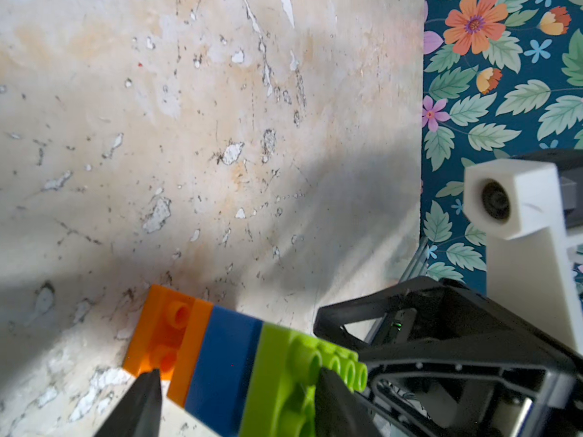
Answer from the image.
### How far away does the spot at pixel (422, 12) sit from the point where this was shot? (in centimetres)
The distance between the lens and the spot at pixel (422, 12) is 55.5 centimetres.

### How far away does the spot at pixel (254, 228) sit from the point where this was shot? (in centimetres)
The distance between the lens and the spot at pixel (254, 228) is 18.9 centimetres.

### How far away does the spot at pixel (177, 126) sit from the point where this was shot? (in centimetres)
The distance between the lens and the spot at pixel (177, 126) is 13.3 centimetres.

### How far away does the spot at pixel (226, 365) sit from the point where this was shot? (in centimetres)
The distance between the lens and the spot at pixel (226, 365) is 10.3 centimetres.

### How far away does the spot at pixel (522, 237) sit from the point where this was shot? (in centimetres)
The distance between the lens and the spot at pixel (522, 237) is 16.9 centimetres.

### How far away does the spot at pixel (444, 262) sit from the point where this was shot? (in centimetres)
The distance between the lens and the spot at pixel (444, 262) is 73.6 centimetres.

